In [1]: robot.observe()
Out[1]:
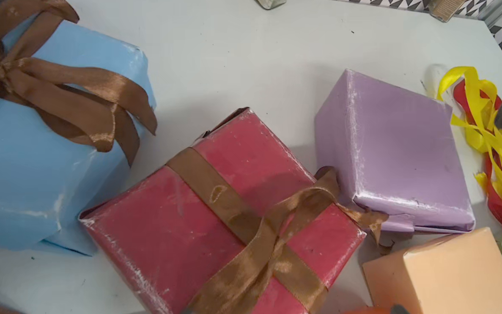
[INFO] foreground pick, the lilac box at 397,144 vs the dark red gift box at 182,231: the dark red gift box
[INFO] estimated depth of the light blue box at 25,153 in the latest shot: 171 millimeters
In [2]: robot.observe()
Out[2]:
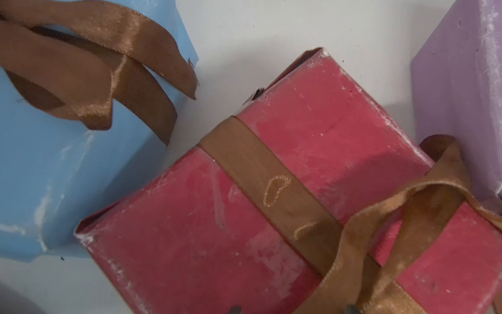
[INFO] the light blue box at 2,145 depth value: 116 millimeters
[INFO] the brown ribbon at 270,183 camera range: 122 millimeters
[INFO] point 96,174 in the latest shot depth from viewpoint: 129 millimeters
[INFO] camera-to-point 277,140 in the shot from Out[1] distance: 230 millimeters
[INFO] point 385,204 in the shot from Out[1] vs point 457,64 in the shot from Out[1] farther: point 457,64 in the shot from Out[1]
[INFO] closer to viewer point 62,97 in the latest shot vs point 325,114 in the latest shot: point 62,97 in the latest shot
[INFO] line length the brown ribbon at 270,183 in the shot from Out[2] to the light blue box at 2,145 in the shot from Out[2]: 105 millimeters
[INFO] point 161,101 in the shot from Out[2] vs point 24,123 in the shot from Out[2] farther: point 161,101 in the shot from Out[2]
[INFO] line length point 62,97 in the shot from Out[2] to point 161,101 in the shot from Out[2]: 56 millimeters
